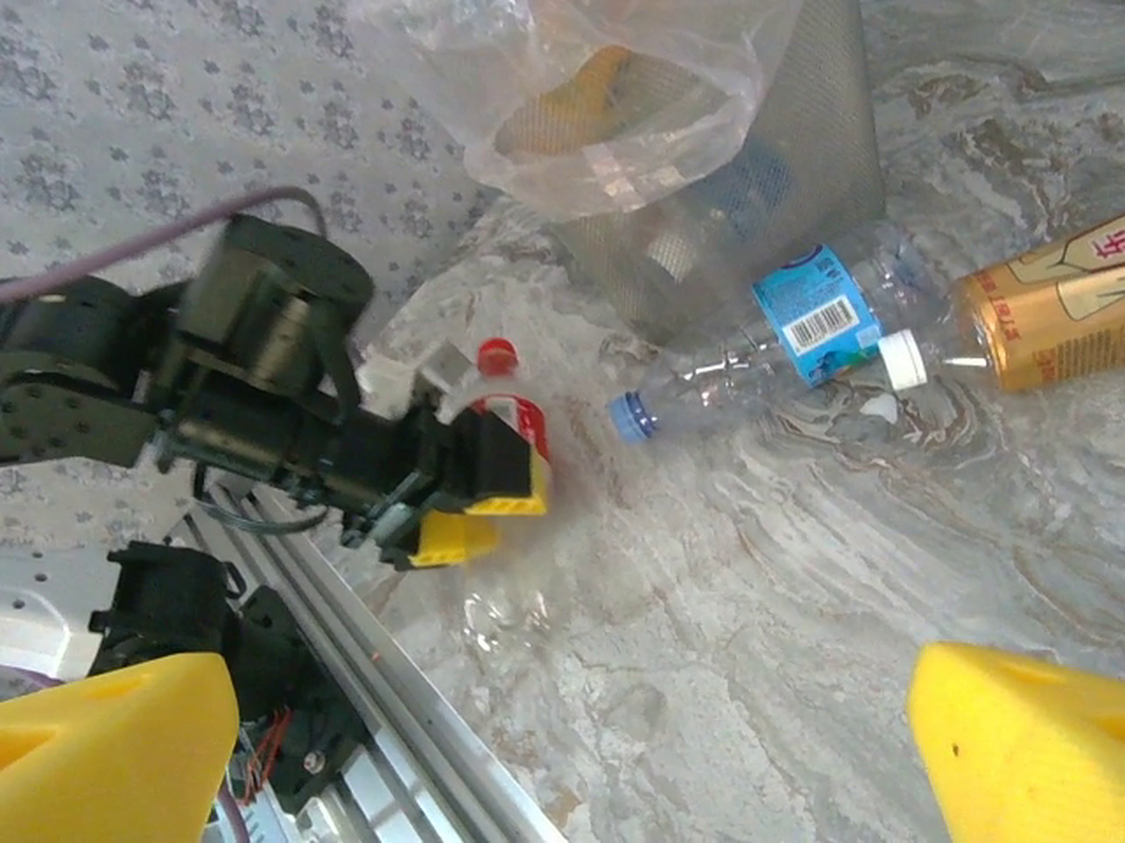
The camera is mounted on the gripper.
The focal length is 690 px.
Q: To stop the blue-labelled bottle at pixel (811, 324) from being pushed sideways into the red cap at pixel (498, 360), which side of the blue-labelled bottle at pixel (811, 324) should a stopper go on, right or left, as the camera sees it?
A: Left.
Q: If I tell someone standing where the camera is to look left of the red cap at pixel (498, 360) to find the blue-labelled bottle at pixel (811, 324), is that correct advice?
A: No.
